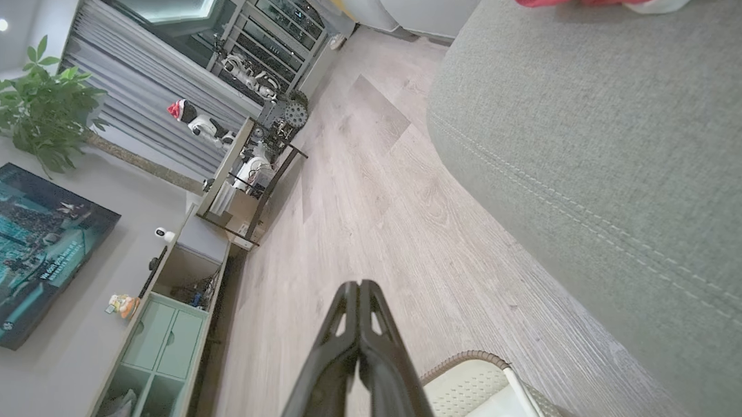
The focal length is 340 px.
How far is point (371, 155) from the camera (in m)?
1.45
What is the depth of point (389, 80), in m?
1.69
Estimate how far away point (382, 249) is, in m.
1.03
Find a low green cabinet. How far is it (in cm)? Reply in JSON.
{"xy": [157, 347], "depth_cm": 166.7}
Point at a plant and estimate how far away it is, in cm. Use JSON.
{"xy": [43, 105], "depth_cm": 256.9}
